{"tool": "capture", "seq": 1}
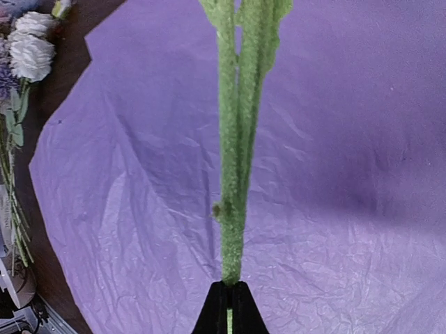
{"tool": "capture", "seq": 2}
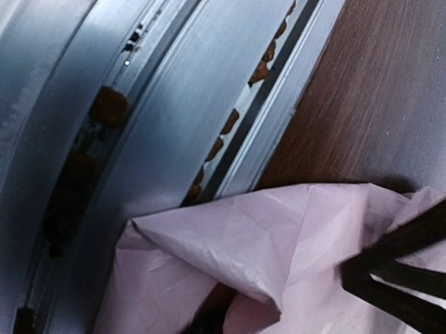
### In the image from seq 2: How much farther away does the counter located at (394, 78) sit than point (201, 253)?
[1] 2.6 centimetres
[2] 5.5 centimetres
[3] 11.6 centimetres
2

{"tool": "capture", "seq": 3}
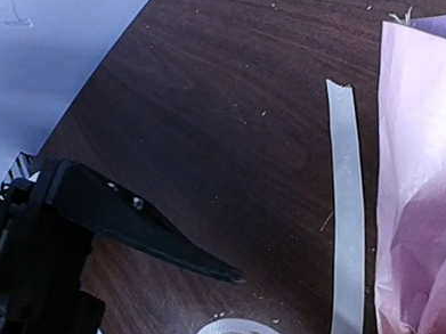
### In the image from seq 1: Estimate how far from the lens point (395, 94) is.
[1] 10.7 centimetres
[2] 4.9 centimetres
1

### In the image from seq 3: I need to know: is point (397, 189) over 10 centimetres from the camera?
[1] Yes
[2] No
1

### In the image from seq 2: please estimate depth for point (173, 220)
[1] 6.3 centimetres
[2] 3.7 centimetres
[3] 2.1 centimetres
1

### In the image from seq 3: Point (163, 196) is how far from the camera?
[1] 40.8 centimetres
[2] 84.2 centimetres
1

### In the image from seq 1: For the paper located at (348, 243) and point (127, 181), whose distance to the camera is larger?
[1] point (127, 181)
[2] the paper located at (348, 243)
1

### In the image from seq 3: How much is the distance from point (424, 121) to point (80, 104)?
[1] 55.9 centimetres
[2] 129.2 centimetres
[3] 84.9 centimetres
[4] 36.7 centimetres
1

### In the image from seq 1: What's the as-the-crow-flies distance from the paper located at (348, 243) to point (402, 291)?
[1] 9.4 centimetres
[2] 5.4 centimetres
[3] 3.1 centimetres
2

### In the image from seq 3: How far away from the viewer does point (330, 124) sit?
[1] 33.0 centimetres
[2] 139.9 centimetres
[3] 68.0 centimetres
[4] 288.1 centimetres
1

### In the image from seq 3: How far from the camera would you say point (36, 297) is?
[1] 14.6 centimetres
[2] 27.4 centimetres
1

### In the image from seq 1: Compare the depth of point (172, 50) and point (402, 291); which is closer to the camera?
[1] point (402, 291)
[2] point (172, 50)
1

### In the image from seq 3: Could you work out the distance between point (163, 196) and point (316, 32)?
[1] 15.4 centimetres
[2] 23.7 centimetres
2

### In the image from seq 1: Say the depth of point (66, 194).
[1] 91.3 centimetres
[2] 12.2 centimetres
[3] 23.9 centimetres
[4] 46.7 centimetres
3

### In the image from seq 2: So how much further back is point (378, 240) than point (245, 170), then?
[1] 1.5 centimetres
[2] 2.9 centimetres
2

